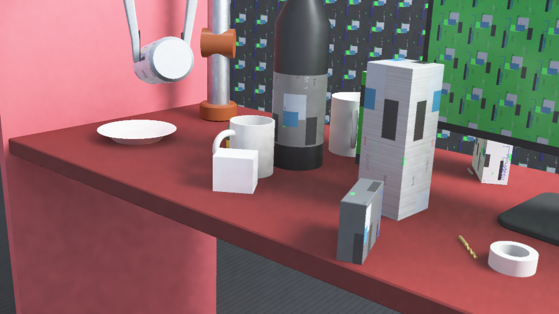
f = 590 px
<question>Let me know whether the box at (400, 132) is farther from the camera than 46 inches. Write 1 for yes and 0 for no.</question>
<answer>0</answer>
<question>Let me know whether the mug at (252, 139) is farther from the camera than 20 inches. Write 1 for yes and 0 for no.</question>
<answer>1</answer>
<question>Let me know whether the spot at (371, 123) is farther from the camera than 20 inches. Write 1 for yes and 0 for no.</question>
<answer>1</answer>
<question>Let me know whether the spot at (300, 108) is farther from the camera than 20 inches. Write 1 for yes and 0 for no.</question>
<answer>1</answer>
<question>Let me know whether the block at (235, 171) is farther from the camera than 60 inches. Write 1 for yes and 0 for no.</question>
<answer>0</answer>
